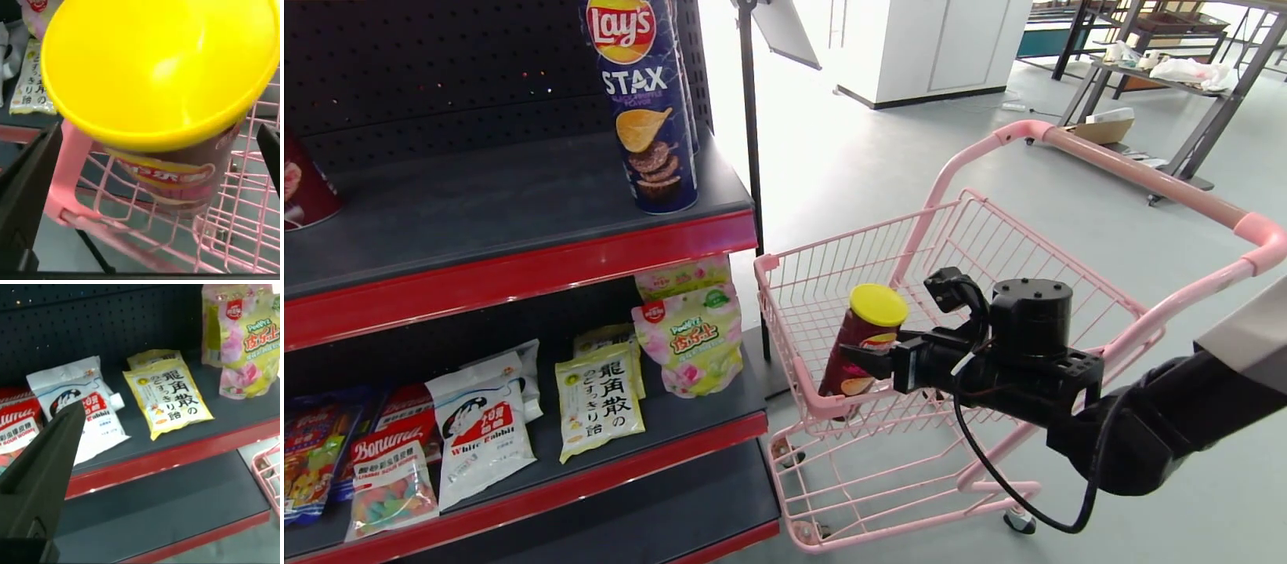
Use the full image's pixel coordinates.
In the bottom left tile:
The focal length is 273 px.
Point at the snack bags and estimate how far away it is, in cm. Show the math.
Location: (166, 391)
Endpoints: (140, 407), (194, 384)
Size in the image = sqrt((194 - 140)^2 + (407 - 384)^2) = 59 px
Real size: about 12.7 cm
Distance from the camera = focal length * real size / size in the image = 273 * 12.7 / 59 = 58.8 cm
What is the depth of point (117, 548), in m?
0.764
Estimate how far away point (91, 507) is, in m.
0.834
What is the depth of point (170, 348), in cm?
69.4
